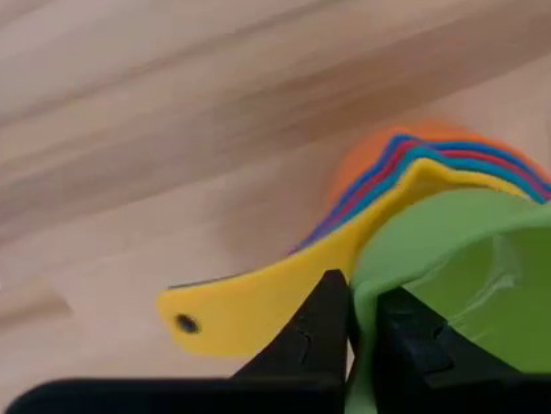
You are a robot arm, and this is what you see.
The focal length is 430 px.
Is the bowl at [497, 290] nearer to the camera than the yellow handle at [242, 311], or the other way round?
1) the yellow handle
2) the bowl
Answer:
2
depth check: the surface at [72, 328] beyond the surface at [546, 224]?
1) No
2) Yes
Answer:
2
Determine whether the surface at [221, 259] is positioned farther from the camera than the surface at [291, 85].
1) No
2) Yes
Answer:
2
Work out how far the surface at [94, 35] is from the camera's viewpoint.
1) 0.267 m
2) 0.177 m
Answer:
2
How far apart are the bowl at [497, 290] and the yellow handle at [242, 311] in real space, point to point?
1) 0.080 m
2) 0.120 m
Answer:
1
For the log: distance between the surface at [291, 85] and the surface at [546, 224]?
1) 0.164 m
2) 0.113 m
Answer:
2
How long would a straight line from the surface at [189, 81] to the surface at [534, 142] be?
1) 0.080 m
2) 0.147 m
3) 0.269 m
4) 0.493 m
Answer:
2
